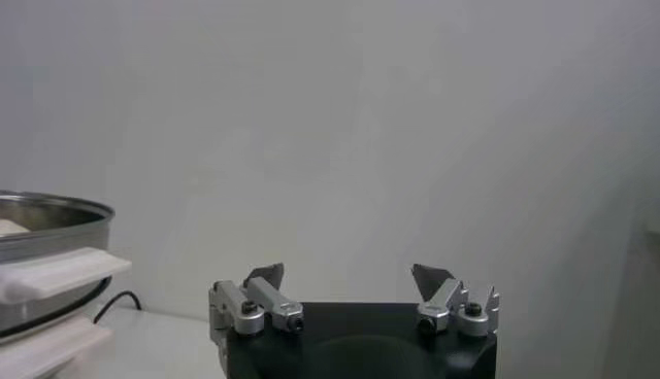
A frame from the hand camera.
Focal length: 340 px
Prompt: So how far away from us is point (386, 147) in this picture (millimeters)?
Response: 564 mm

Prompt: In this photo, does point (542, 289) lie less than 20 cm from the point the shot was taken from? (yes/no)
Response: no

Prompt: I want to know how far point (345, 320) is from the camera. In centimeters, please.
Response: 15.5 cm

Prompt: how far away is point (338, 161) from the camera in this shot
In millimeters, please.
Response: 576 mm

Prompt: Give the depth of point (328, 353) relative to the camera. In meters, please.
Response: 0.131 m

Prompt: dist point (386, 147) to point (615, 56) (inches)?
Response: 14.7 in

